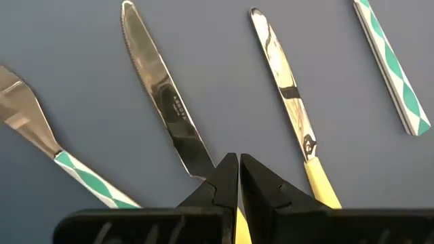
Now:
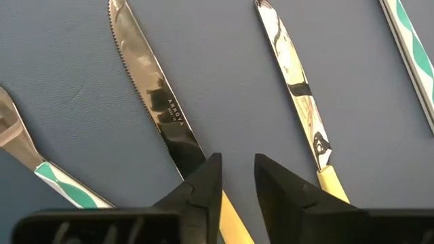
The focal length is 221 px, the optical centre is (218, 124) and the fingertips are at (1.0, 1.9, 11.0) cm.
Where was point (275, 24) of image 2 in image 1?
[266, 29]
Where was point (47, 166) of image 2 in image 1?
[65, 155]
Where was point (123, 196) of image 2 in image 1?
[130, 183]
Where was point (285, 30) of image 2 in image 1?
[275, 36]
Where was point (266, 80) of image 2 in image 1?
[259, 82]
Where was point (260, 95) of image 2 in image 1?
[254, 96]
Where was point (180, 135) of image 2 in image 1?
[183, 131]
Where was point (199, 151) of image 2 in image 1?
[199, 144]
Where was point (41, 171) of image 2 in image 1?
[59, 159]
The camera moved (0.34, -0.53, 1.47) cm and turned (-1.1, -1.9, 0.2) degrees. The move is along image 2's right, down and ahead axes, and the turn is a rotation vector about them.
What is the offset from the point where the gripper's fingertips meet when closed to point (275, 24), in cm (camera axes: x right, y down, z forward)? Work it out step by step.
Match in image 1: (266, 29)
Lens distortion: small
Corrected for the turn = (266, 29) rotated by (1.1, 1.9, -0.2) degrees = (274, 23)
Shift in x = 274 − 275 = -1 px, too small to triangulate
Depth ≈ 11.8 cm
Right of the camera = (x − centre x) × depth / focal length = (275 − 218) × 11.8 / 221 = 3.0 cm
Down from the camera = (y − centre y) × depth / focal length = (24 − 124) × 11.8 / 221 = -5.3 cm
From the fingertips = (right, down, depth) − fingertips = (3.0, -5.3, 11.8) − (1.0, 1.9, 11.0) = (2.0, -7.2, 0.8) cm
If I closed now, would that point be between the fingertips? no
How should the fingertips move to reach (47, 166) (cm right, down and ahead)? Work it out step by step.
Match in image 1: (65, 155)
Lens distortion: small
Corrected for the turn = (65, 155) rotated by (1.1, 1.9, -0.2) degrees = (76, 151)
Shift in x = 76 − 47 = 29 px
Pixels from centre = 76 − 218 = -142 px
Depth = (focal length × move right − pixels from centre × move ahead) / shift = (221 × 0.34 − (-142) × 1.47) / 29 = (75.14 − (-208.74)) / 29 = 283.88 / 29 = 9.8 cm
Right of the camera = (x − centre x) × depth / focal length = (47 − 218) × 9.8 / 221 = -7.6 cm
Down from the camera = (y − centre y) × depth / focal length = (166 − 124) × 9.8 / 221 = 1.9 cm
From the fingertips = (right, down, depth) − fingertips = (-7.6, 1.9, 9.8) − (1.0, 1.9, 11.0) = (-8.6, 0.0, -1.2) cm
If I closed now, would that point be between the fingertips? no
